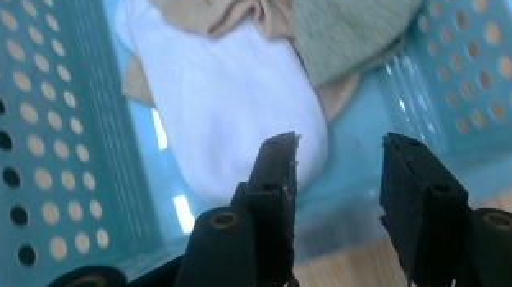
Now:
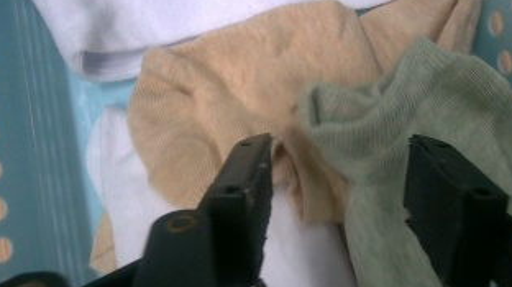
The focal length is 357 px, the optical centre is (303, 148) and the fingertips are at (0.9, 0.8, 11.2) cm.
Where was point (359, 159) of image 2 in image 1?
out of view
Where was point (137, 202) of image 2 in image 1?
[155, 33]
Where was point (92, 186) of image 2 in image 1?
[120, 40]
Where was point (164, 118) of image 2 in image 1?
out of view
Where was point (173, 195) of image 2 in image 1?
[179, 21]
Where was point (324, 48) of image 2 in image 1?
out of view
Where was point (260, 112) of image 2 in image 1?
out of view
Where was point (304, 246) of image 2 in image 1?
[269, 54]
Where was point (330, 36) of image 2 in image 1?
out of view
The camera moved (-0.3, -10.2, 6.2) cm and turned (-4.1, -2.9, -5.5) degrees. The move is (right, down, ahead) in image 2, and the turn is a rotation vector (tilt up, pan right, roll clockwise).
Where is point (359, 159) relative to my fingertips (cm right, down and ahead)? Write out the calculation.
Match in image 1: out of view, so can't triangulate
Depth by eye ≈ 10.7 cm
Right of the camera = (x − centre x) × depth / focal length = (359 − 303) × 10.7 / 357 = 1.7 cm
Down from the camera = (y − centre y) × depth / focal length = (159 − 148) × 10.7 / 357 = 0.3 cm
Offset = (right, down, depth) − fingertips = (1.7, 0.3, 10.7) − (0.9, 0.8, 11.2) = (0.8, -0.5, -0.5) cm
If I closed now, would that point be between the fingertips? yes
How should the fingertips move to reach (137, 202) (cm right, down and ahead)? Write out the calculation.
Match in image 1: (155, 33)
Lens distortion: small
With the camera's turn undone = (155, 33) rotated by (4.1, 2.9, 5.5) degrees = (185, -6)
Parallax in y = -6 − 202 = -208 px
Pixels from centre = -6 − 148 = -154 px
Depth = (focal length × move down − pixels from centre × move ahead) / parallax = (357 × (-10.2) − (-154) × 6.2) / (-208) = (-3641.4 − (-954.8)) / (-208) = -2686.6 / (-208) = 12.9 cm
Right of the camera = (x − centre x) × depth / focal length = (137 − 303) × 12.9 / 357 = -6.0 cm
Down from the camera = (y − centre y) × depth / focal length = (202 − 148) × 12.9 / 357 = 2.0 cm
Offset = (right, down, depth) − fingertips = (-6.0, 2.0, 12.9) − (0.9, 0.8, 11.2) = (-6.9, 1.2, 1.7) cm
If I closed now, would that point be between the fingertips? no
